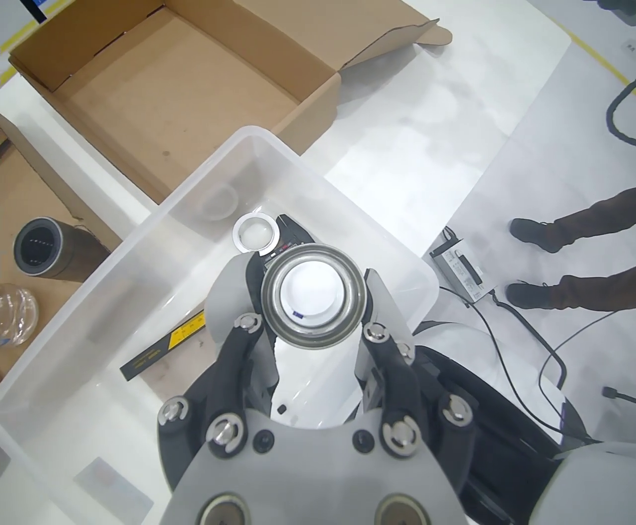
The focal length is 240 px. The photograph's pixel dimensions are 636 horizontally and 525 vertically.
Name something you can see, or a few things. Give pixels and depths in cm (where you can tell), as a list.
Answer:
- black strip [164, 347]: 23.5 cm
- small ring [253, 232]
- round metal bearing [343, 324]: 10.8 cm

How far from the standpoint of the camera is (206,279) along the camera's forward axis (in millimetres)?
258

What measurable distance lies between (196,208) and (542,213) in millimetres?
1554

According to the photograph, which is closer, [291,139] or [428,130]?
[291,139]

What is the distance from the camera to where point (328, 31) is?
24.9 centimetres

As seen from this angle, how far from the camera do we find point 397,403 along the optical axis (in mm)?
69

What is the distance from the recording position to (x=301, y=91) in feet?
0.92

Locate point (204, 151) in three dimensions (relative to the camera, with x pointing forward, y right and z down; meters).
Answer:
(0.277, -0.129, -0.144)

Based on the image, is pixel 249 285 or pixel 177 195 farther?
pixel 177 195

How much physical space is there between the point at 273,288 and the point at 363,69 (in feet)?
1.19

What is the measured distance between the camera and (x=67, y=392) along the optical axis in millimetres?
215

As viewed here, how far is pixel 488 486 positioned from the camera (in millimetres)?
563

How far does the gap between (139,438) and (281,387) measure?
0.503ft

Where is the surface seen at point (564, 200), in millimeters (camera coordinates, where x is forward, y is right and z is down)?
(1132, 1299, -377)

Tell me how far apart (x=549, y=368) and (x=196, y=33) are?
1.52 meters

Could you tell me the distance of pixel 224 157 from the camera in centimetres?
17.6

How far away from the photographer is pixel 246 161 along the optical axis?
0.20 meters

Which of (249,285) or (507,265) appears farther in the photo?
(507,265)
